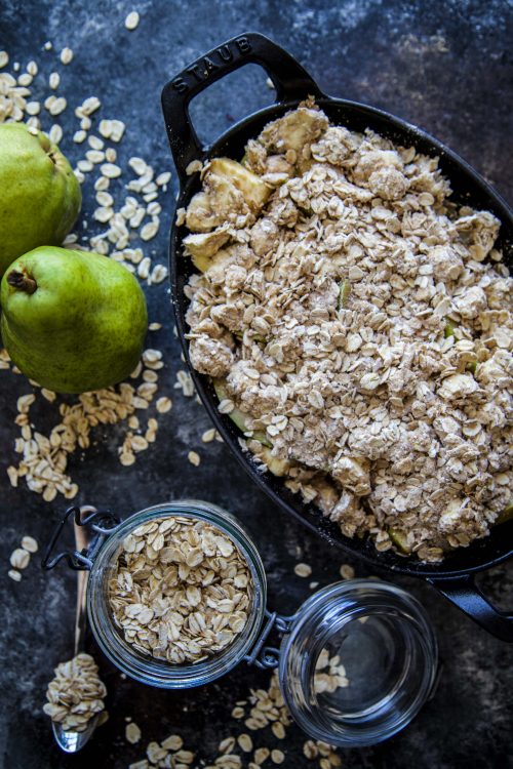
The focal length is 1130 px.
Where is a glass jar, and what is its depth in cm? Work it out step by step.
Location: (316, 654)
Edge pixels: (45, 559), (433, 688)
Span in pixels = sqrt((433 - 45)^2 + (688 - 559)^2) = 409 px
Actual span ≈ 23.0 cm
Distance = focal length * actual span / span in pixels = 1130 * 23.0 / 409 = 63.5 cm
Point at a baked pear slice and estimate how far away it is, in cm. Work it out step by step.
Location: (242, 181)
Edge pixels: (213, 159), (266, 201)
Span in pixels = sqrt((266 - 213)^2 + (201 - 159)^2) = 68 px
Actual span ≈ 3.6 cm
Distance = focal length * actual span / span in pixels = 1130 * 3.6 / 68 = 59.8 cm
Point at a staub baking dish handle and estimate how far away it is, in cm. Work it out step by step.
Location: (218, 69)
Edge pixels: (166, 124), (285, 52)
Span in pixels = sqrt((285 - 166)^2 + (124 - 52)^2) = 139 px
Actual span ≈ 7.2 cm
Distance = focal length * actual span / span in pixels = 1130 * 7.2 / 139 = 58.5 cm
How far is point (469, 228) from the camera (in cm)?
60.7
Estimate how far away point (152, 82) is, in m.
0.68
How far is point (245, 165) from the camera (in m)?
0.61
